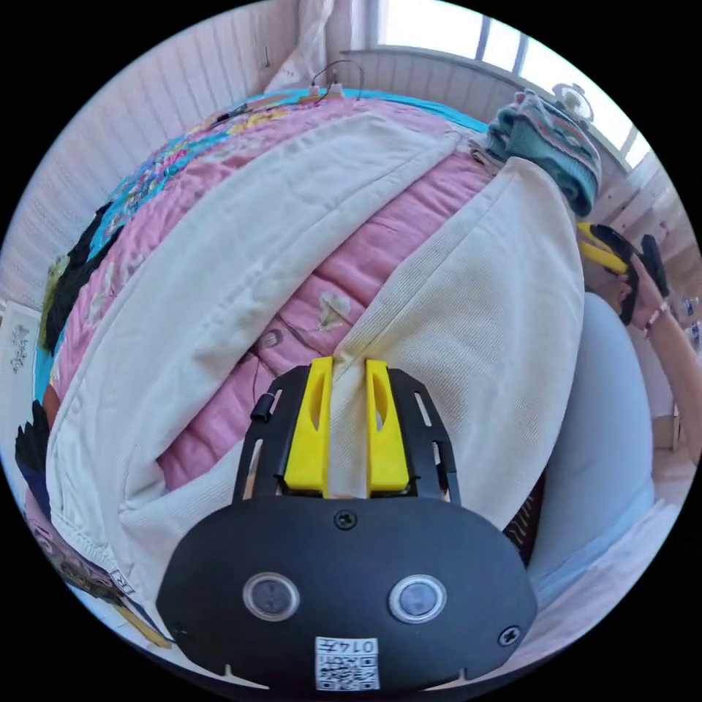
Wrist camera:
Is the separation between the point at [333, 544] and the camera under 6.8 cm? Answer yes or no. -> Yes.
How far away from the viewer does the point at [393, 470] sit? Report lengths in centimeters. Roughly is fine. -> Roughly 7 cm.
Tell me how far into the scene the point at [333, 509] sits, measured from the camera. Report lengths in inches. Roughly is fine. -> Roughly 2 in.
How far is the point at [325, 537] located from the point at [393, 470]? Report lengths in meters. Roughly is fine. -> Roughly 0.03 m.
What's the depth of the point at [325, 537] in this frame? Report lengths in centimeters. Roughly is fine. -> Roughly 4 cm.
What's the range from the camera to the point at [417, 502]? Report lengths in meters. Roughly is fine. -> Roughly 0.05 m.
